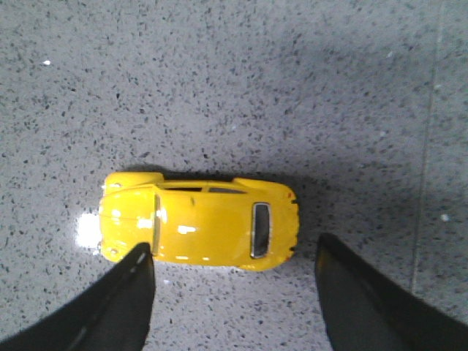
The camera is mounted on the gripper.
The object referred to as the yellow beetle at (239, 222) is roughly 99 mm long.
Side to side, the width of the yellow beetle at (239, 222) is about 39 mm.
